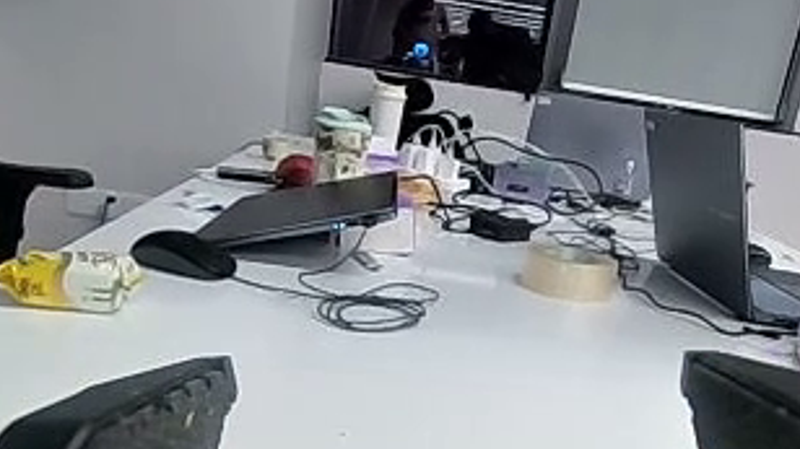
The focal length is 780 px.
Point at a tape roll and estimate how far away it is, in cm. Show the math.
Position in the image: (559, 271)
Endpoints: (528, 264), (617, 285)
Size in pixels = √((617 − 528)² + (285 − 264)²) = 91 px
Physical size ≈ 10.7 cm
Depth = focal length × physical size / size in pixels = 780 × 10.7 / 91 = 91.7 cm
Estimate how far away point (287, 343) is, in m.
0.63
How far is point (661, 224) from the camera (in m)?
1.18
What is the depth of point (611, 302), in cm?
93.4
